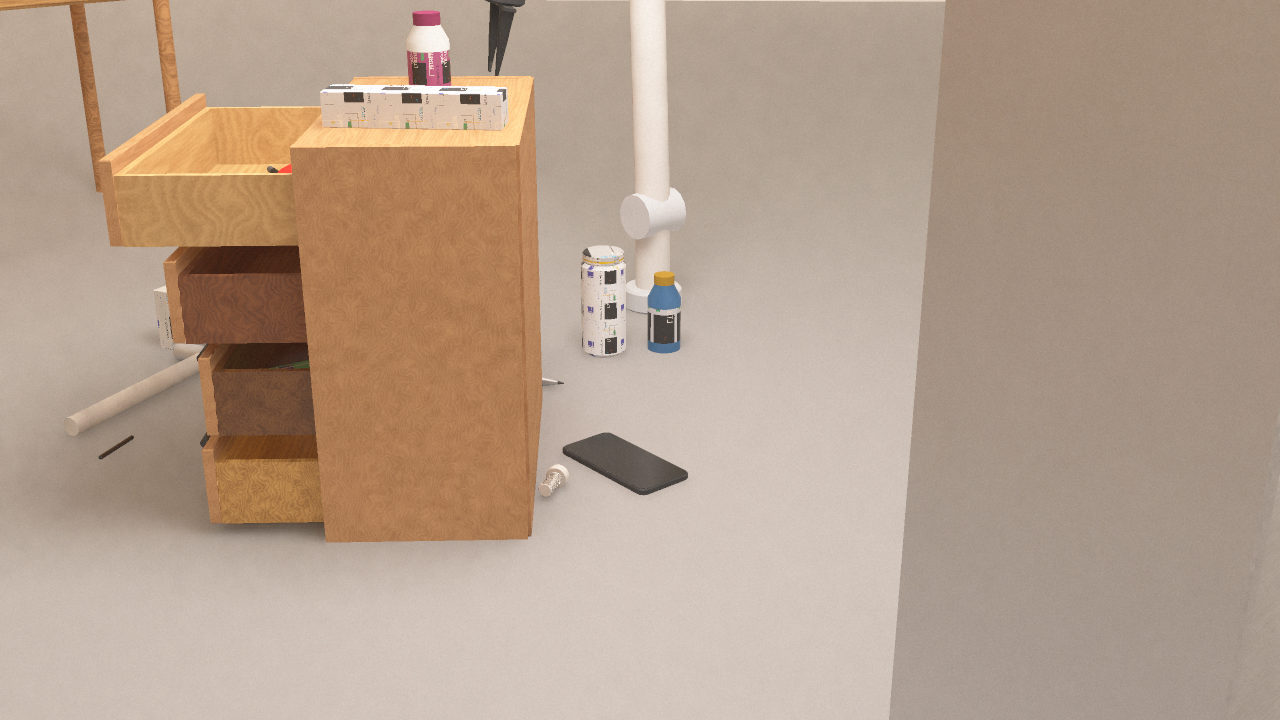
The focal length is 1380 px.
direct distance the hammer at (137, 391)–the jar at (603, 301) (feet) ... 2
measured depth of the phone at (625, 463) (feet) ... 5
the bolt at (554, 479) range from camera (feet) ... 5
